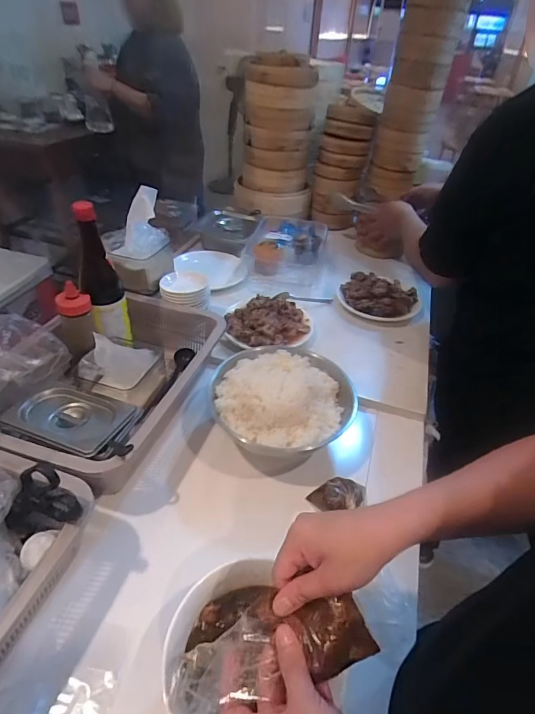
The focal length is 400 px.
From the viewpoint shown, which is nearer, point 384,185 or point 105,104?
point 384,185

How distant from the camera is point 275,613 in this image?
332 millimetres

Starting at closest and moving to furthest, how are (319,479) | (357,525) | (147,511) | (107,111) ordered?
(357,525), (147,511), (319,479), (107,111)

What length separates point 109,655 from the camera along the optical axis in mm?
435

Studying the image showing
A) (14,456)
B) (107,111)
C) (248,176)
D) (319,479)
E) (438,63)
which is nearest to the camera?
(14,456)

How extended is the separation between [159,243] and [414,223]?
65.4 cm

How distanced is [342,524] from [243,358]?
0.404 meters

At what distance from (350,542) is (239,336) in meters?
0.548

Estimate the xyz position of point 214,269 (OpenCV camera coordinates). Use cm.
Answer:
(-13.9, -23.0, 107.4)

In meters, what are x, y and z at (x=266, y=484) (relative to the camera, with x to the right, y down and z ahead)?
(0.000, 0.195, 0.611)

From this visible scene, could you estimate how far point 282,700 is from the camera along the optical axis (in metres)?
0.310

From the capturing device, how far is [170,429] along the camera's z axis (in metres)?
0.673

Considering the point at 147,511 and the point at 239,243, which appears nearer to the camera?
the point at 147,511

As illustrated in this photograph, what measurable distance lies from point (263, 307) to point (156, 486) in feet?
1.421

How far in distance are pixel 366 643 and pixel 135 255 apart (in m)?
0.702

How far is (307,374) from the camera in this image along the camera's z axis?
66.9cm

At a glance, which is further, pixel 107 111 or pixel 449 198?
pixel 107 111

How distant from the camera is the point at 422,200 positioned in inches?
43.07

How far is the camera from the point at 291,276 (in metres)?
1.030

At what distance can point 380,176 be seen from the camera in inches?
48.32

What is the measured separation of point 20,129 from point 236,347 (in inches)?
73.78

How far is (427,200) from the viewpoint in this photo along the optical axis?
1097 millimetres

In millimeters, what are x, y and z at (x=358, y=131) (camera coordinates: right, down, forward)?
(275, -675, 1213)
